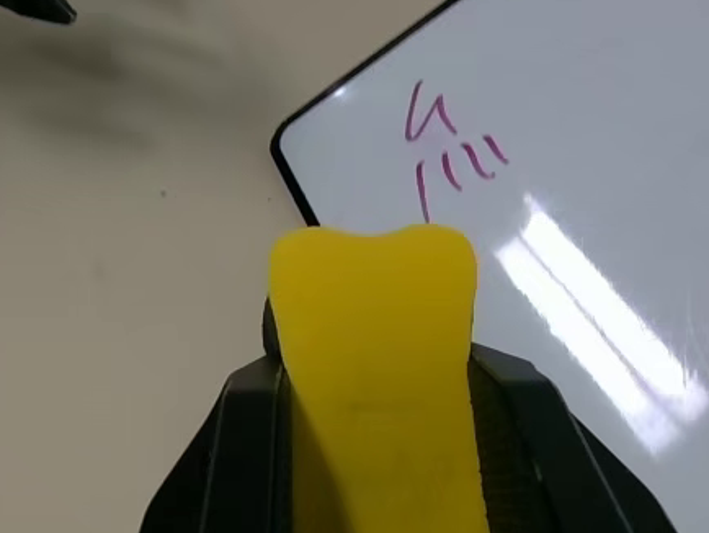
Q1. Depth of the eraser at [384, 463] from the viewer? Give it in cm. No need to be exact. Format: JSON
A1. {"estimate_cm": 8}

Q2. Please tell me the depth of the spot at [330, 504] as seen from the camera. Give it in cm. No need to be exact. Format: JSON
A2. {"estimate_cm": 8}

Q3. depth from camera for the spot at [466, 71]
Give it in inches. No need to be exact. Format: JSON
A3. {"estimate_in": 10}

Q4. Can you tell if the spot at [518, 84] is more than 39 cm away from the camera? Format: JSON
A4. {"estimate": false}

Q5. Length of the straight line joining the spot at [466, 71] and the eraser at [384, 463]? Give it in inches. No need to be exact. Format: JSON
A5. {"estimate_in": 7}

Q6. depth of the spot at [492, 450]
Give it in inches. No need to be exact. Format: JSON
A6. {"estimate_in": 3}

